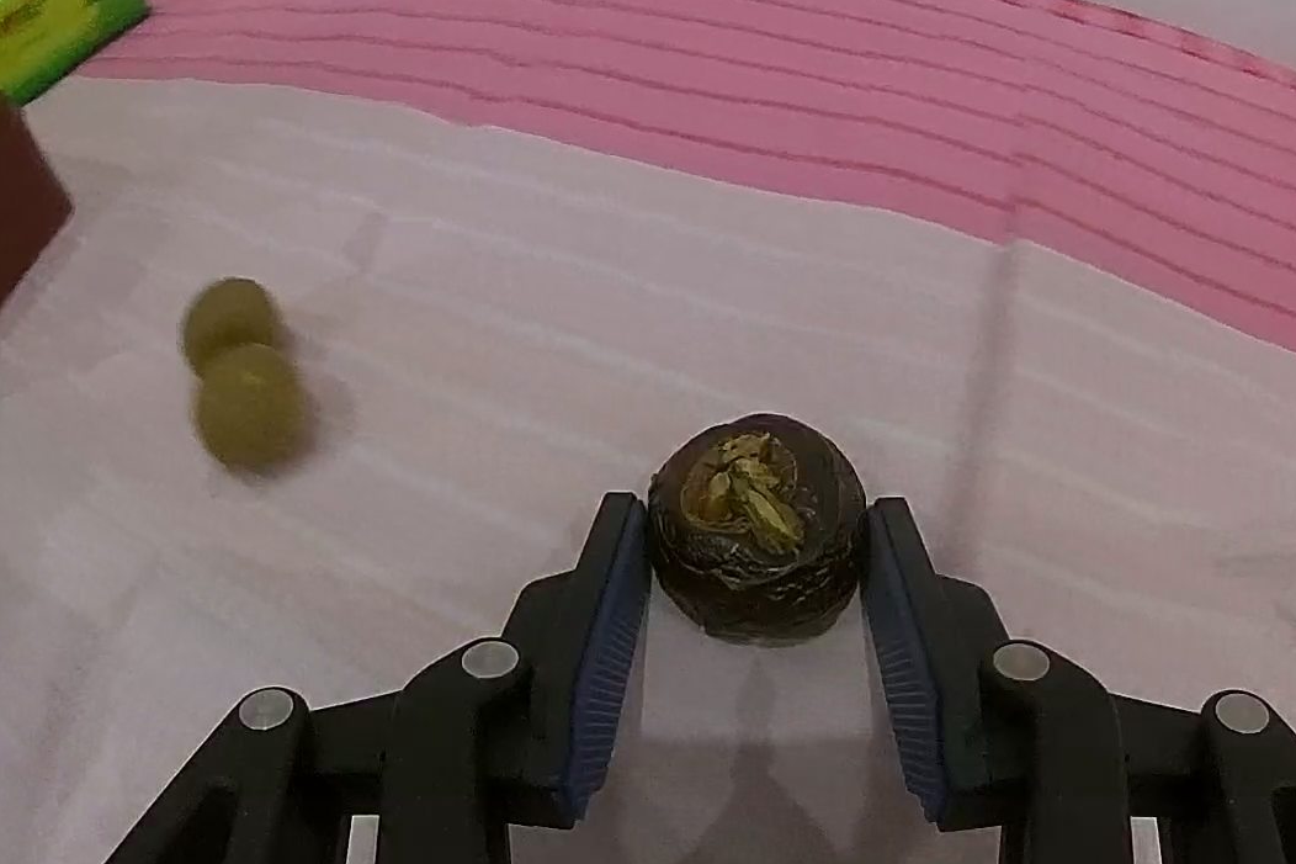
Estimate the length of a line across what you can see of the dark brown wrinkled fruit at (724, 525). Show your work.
True size ≈ 3.2 cm
Endpoints: (648, 522), (861, 531)
Size in the image = √((861 − 648)² + (531 − 522)²) = 213 px
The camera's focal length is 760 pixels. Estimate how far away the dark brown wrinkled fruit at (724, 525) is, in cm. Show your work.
Depth = focal length × true size / size in the image = 760 × 3.2 / 213 = 11.4 cm
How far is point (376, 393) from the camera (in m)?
0.144
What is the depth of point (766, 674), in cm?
11.3
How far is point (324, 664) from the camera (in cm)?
10.8
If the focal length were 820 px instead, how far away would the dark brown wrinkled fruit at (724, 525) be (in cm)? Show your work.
Depth = focal length × true size / size in the image = 820 × 3.2 / 213 = 12.3 cm
